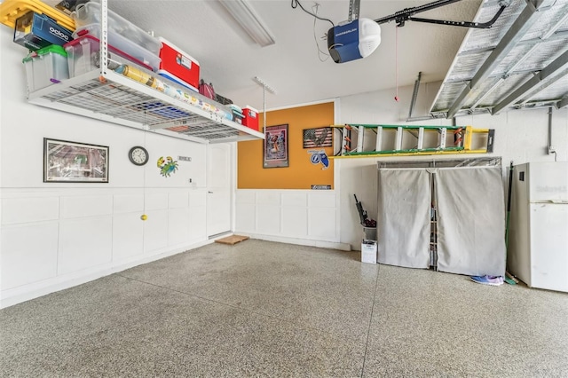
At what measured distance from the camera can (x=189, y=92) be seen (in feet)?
8.26

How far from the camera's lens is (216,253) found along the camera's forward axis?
14.4ft

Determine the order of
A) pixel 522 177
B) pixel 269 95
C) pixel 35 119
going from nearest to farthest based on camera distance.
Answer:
pixel 35 119 < pixel 522 177 < pixel 269 95

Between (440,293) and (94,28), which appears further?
(440,293)

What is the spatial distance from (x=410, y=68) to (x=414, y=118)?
944mm

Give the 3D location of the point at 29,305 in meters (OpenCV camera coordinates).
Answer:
(-2.74, 1.26, 2.43)

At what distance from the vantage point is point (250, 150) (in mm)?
5723

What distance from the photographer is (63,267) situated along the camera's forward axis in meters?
2.80

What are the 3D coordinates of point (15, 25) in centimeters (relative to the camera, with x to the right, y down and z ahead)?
(-252, -153, 211)

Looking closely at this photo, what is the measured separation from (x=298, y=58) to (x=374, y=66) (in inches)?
46.4

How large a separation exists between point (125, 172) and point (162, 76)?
191 cm

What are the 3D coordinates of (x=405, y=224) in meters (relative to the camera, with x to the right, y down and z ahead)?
(2.01, 0.60, 3.73)

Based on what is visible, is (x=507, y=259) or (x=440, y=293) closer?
(x=440, y=293)

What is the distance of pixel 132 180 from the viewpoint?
11.7 ft

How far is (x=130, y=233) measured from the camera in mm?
3559

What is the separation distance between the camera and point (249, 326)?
6.81ft

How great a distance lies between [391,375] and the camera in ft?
5.10

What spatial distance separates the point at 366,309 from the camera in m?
2.40

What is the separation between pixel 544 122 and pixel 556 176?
1145mm

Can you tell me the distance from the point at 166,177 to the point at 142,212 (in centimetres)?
74

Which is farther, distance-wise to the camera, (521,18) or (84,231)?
(84,231)

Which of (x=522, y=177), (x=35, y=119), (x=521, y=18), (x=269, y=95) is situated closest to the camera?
(x=521, y=18)

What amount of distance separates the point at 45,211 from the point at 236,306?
8.22 ft
